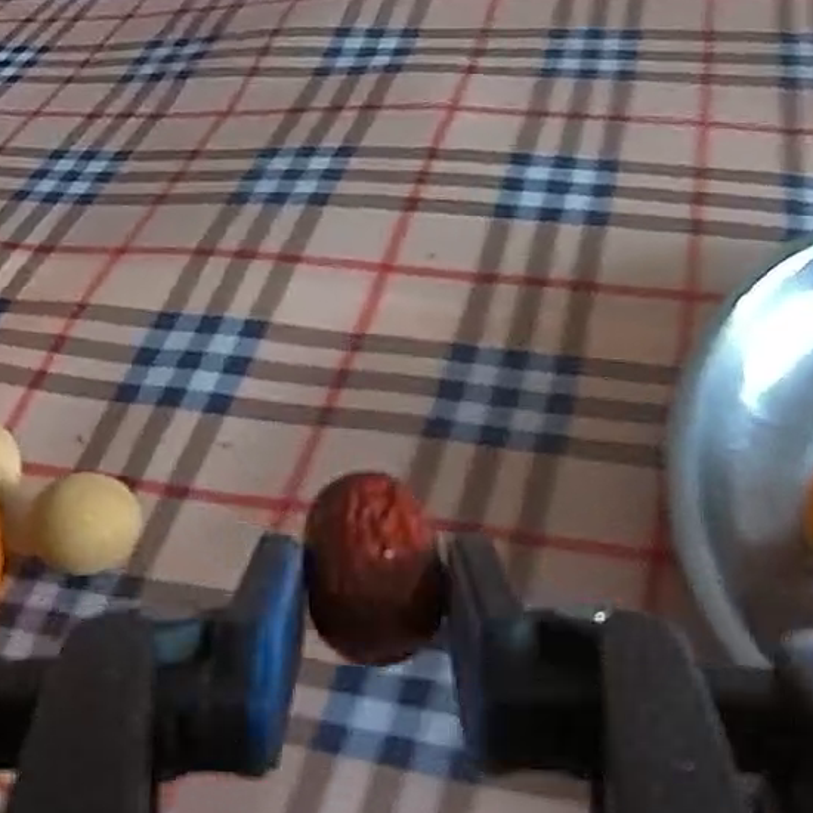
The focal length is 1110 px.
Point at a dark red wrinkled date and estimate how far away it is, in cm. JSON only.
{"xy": [376, 574], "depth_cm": 13.3}
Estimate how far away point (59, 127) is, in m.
0.482
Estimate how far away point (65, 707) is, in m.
0.078
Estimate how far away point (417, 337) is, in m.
0.340
